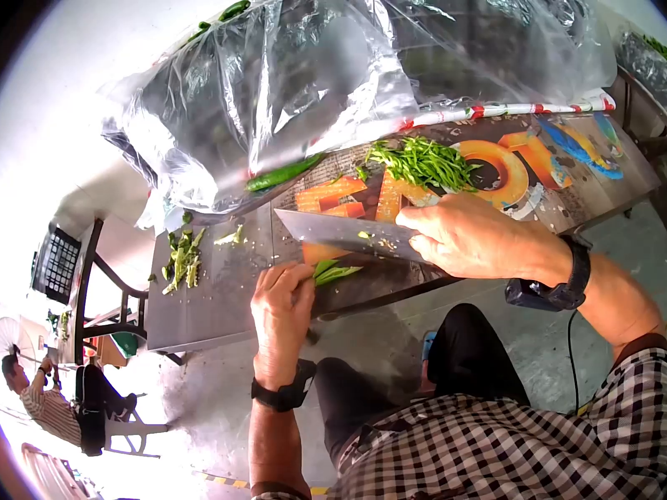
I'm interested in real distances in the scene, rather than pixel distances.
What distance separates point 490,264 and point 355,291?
178 mm

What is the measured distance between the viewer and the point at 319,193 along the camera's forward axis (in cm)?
40.2

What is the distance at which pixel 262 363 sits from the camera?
26.9cm

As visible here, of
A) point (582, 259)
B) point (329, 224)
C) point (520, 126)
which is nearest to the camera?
point (582, 259)

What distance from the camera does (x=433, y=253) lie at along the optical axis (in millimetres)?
212

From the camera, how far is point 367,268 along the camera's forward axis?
31.6 cm

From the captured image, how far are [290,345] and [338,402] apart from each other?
290 mm

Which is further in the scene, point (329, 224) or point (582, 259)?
point (329, 224)

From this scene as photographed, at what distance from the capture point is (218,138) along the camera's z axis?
1.392 feet

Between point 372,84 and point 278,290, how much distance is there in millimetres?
280

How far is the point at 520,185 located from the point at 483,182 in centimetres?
6.4

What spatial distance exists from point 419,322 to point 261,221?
778 mm

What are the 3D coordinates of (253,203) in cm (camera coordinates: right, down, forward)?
(-14.4, -8.3, 43.6)

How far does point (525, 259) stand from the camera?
15.1 centimetres

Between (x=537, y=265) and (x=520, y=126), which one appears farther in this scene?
(x=520, y=126)

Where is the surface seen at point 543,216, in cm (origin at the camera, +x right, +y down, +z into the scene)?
(29.3, -5.1, 27.0)

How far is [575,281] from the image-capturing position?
0.130 metres

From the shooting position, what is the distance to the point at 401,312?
0.973 m

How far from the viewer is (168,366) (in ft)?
4.076

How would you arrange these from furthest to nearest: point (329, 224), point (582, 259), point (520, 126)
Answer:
point (520, 126), point (329, 224), point (582, 259)

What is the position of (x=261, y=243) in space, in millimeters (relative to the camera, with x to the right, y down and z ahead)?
(-114, -10, 393)

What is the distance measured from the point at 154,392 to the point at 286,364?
66.69 inches
